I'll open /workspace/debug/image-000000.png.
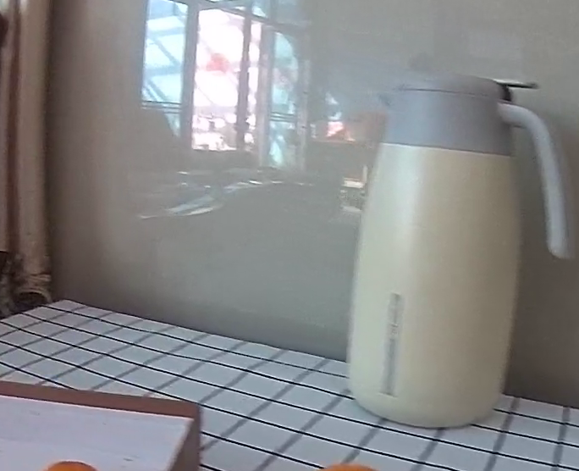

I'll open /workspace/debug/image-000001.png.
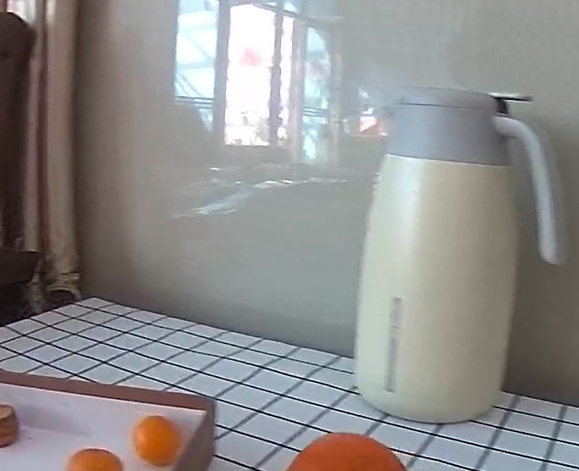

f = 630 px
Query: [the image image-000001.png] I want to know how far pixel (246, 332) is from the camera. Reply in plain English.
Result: The range from the camera to pixel (246, 332) is 767 millimeters.
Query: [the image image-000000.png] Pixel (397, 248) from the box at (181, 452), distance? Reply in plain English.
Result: The distance from pixel (397, 248) to the box at (181, 452) is 224 millimeters.
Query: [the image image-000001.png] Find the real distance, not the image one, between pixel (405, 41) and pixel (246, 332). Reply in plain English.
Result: The distance of pixel (405, 41) from pixel (246, 332) is about 389 millimeters.
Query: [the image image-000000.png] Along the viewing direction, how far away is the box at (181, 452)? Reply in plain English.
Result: The estimated depth of the box at (181, 452) from the camera is 347 millimeters.
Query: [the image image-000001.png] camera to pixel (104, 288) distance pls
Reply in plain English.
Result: The photo places pixel (104, 288) at a depth of 894 millimeters.
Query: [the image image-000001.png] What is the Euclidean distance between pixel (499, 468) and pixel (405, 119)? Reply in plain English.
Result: Pixel (405, 119) lies at a distance from pixel (499, 468) of about 286 millimeters.
